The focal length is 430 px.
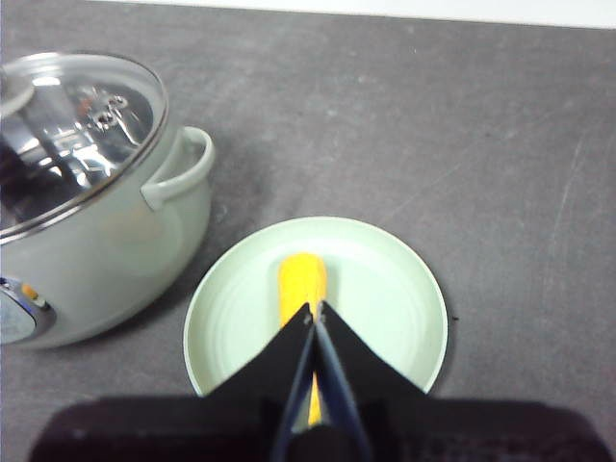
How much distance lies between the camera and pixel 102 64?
40.0cm

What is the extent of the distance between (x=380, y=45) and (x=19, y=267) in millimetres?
563

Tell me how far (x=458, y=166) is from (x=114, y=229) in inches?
13.56

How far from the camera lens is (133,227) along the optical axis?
31.0 cm

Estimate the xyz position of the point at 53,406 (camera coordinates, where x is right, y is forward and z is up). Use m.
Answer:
(-0.202, 0.335, -0.136)

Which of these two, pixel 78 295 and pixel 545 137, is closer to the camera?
pixel 78 295

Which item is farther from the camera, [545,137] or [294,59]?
[294,59]

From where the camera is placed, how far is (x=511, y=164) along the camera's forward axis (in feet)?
1.522

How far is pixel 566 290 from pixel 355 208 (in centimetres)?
19.9

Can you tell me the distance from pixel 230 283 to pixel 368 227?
0.432ft

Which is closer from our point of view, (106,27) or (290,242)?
(290,242)

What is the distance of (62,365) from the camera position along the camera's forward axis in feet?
1.171

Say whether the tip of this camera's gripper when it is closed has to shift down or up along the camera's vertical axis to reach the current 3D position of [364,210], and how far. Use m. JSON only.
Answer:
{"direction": "up", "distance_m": 0.046}

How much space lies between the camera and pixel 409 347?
0.333m

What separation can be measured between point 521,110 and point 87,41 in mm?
705

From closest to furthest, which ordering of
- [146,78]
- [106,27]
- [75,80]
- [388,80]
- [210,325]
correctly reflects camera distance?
[210,325]
[146,78]
[75,80]
[388,80]
[106,27]

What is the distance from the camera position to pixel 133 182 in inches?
11.81

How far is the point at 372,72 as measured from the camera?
0.608m

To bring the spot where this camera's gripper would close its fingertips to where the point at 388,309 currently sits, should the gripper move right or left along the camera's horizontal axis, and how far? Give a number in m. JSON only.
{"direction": "right", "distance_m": 0.060}

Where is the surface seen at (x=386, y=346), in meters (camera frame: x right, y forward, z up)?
(0.055, 0.337, -0.091)

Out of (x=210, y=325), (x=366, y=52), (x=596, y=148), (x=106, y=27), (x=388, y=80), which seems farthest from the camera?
(x=106, y=27)

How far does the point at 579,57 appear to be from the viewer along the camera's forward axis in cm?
58.6

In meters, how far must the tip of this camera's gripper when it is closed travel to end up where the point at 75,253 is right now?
0.219

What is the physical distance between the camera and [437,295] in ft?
1.110

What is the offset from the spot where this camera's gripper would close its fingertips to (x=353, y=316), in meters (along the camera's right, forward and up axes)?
(0.031, 0.223, -0.045)

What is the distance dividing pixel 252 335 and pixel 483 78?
1.481ft

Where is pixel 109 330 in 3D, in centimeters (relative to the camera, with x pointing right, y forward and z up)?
(-17.7, 37.5, -8.7)
